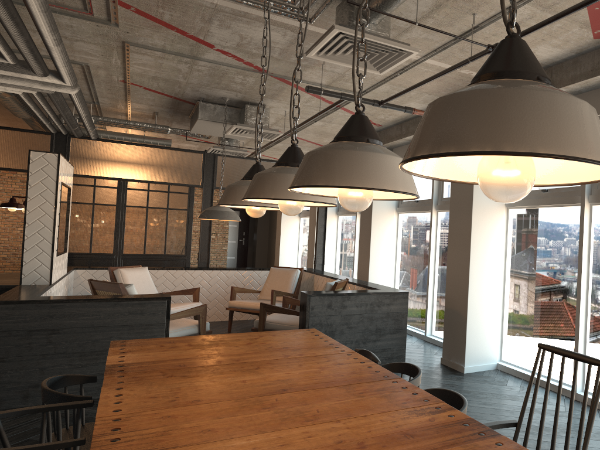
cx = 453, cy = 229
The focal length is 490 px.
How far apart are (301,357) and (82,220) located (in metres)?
7.80

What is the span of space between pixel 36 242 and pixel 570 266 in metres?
5.17

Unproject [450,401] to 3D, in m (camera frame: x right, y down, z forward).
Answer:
(-0.01, 0.80, 2.27)

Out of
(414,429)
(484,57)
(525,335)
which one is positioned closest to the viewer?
(414,429)

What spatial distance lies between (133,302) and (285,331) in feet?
6.10

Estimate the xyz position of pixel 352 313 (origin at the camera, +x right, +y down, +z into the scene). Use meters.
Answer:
(-1.09, 0.89, 5.22)

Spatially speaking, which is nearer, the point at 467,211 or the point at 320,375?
the point at 320,375

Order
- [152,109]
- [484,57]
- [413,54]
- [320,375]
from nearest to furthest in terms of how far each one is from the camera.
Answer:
[320,375]
[413,54]
[484,57]
[152,109]

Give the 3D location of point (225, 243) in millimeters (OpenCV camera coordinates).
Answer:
(-5974, 354, 12734)

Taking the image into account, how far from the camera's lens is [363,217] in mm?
7962

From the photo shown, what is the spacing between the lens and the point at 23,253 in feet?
15.2

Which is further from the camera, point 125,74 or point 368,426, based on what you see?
point 125,74

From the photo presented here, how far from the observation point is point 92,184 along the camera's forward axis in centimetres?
819

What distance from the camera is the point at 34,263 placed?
467 cm

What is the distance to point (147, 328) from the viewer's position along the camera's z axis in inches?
165

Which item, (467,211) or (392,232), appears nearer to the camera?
(467,211)

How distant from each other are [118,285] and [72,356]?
0.75 meters

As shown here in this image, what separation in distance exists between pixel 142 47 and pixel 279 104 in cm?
192

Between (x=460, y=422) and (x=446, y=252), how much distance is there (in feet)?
16.4

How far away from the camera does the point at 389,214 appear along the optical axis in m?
7.86

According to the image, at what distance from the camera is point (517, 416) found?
13.3 ft

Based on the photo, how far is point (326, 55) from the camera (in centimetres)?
348

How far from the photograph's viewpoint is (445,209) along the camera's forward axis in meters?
6.74
